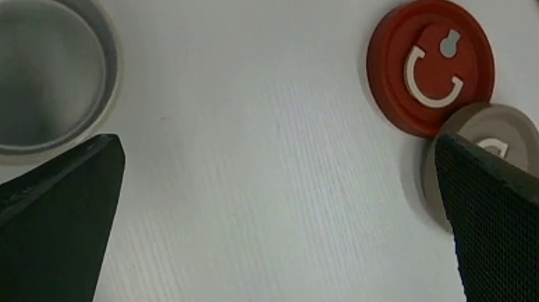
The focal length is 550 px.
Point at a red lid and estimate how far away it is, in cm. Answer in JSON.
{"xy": [428, 63], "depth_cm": 44.5}
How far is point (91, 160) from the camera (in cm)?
12.8
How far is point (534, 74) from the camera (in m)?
0.504
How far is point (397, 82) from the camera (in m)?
0.436
